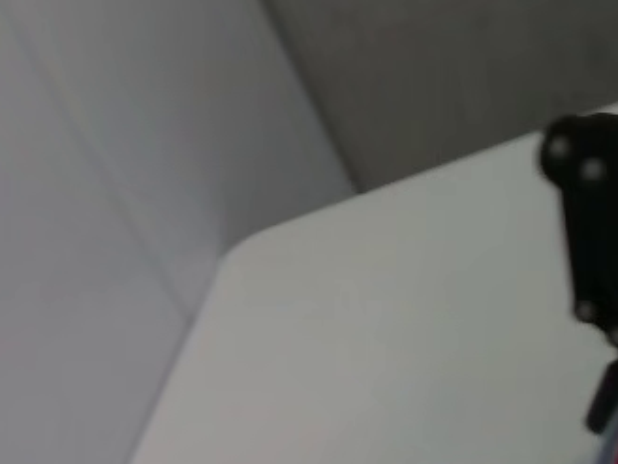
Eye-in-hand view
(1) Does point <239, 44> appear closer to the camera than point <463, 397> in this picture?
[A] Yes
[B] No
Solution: B
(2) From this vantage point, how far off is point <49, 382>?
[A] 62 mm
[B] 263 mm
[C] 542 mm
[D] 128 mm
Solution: C
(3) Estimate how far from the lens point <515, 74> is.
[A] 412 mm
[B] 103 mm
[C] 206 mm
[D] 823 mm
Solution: D
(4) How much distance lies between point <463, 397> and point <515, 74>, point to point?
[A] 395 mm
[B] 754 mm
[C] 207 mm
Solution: A
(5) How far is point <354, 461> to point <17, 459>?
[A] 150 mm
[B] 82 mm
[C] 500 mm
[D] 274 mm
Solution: A
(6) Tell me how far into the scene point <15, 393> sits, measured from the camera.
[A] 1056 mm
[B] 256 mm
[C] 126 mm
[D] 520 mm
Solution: D
